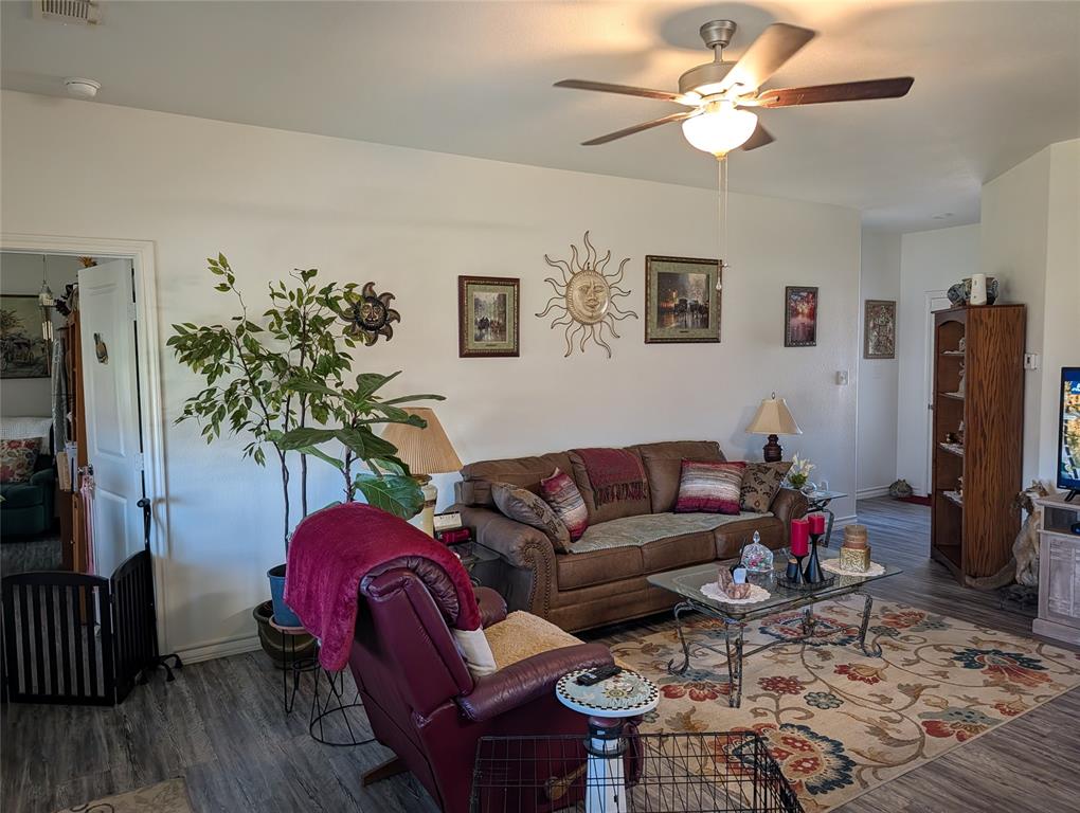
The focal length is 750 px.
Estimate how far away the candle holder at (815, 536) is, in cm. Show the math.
Endpoints: (814, 511), (814, 585)
True size ~ 35.3 cm
Apparent size = 585 - 511 = 74 px
Depth = focal length * true size / apparent size = 750 * 35.3 / 74 = 357.8 cm
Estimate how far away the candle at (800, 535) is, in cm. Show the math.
Endpoints: (799, 518), (799, 558)
True size ~ 19.1 cm
Apparent size = 558 - 518 = 40 px
Depth = focal length * true size / apparent size = 750 * 19.1 / 40 = 358.1 cm
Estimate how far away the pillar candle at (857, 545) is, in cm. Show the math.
Endpoints: (855, 523), (855, 572)
True size ~ 24.3 cm
Apparent size = 572 - 523 = 49 px
Depth = focal length * true size / apparent size = 750 * 24.3 / 49 = 371.9 cm
